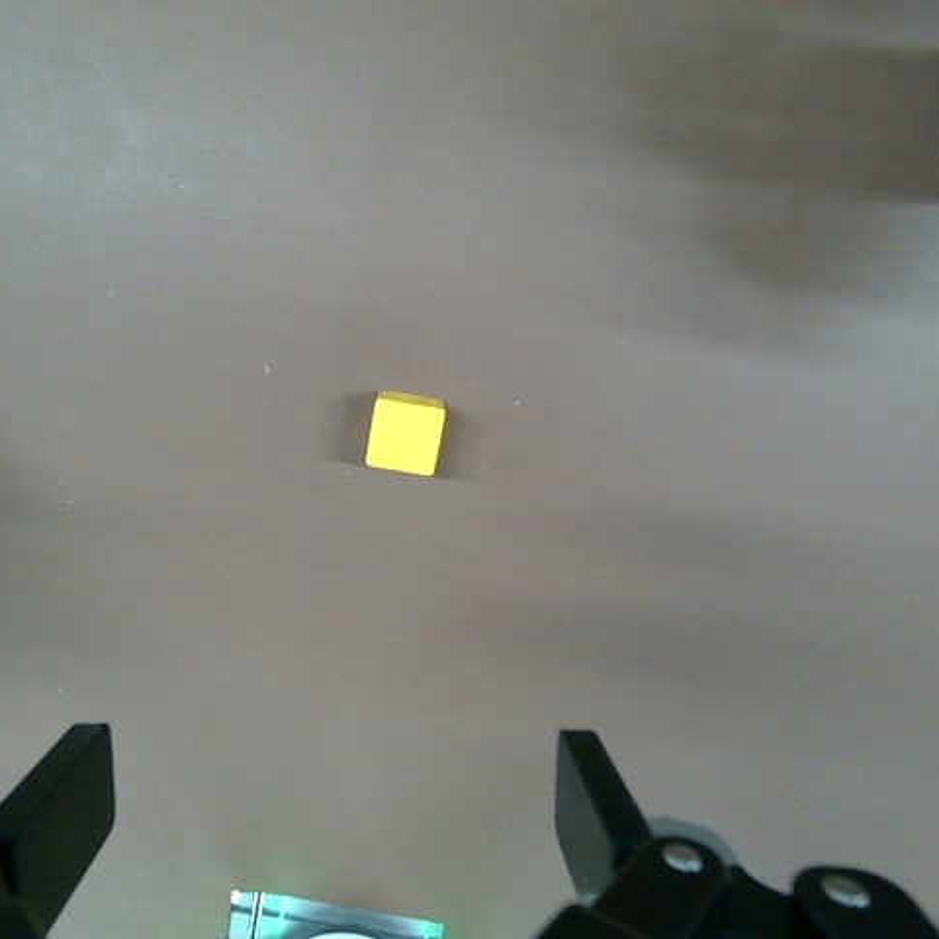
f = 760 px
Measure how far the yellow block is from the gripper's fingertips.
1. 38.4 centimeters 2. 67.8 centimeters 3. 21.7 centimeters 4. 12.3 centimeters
1

